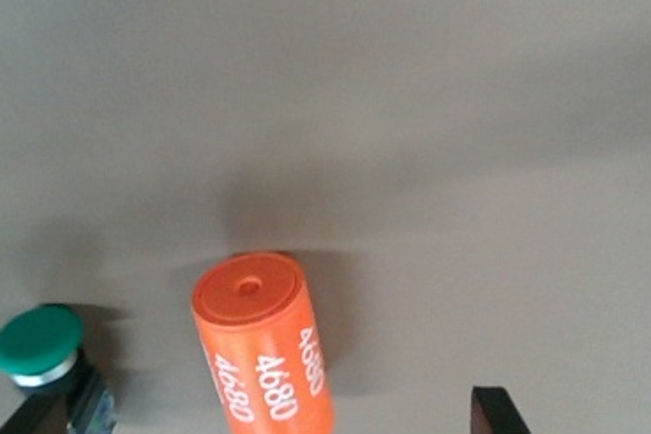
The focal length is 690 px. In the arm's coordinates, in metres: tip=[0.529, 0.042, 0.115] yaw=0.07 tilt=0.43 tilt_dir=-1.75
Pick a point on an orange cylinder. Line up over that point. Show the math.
Orange cylinder: at (253, 314)
Going straight down, the gripper lands at: (321, 160)
Gap right in the picture ≈ -0.023 m
Gap up in the picture ≈ -0.047 m
Picture right, in the arm's axes = (cos(yaw), sin(yaw)) = (cos(0.07), sin(0.07)) = (0.998, 0.070)
Picture up, in the arm's axes = (-sin(yaw), cos(yaw)) = (-0.070, 0.998)
Move = gap right × picture right + gap up × picture up = -0.023 × (0.998, 0.070) + (-0.047) × (-0.070, 0.998) = (-0.020, -0.049) m
Goal = tip + move = (0.529, 0.042) + (-0.020, -0.049) = (0.509, -0.007) m
Distance to move = √((-0.020)² + (-0.049)²) = 0.053 m
Lined up to begin with (within 0.02 m)? 0.053 ≥ 0.02, so no
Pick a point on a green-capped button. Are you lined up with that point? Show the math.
Green-capped button: at (41, 337)
Going straight down, the gripper lands at: (321, 160)
Gap right in the picture ≈ -0.125 m
Gap up in the picture ≈ -0.084 m
Picture right, in the arm's axes = (cos(yaw), sin(yaw)) = (cos(0.07), sin(0.07)) = (0.998, 0.070)
Picture up, in the arm's axes = (-sin(yaw), cos(yaw)) = (-0.070, 0.998)
Move = gap right × picture right + gap up × picture up = -0.125 × (0.998, 0.070) + (-0.084) × (-0.070, 0.998) = (-0.119, -0.093) m
Goal = tip + move = (0.529, 0.042) + (-0.119, -0.093) = (0.410, -0.051) m
Distance to move = √((-0.119)² + (-0.093)²) = 0.151 m
Lined up (within 0.02 m)? 0.151 ≥ 0.02, so no
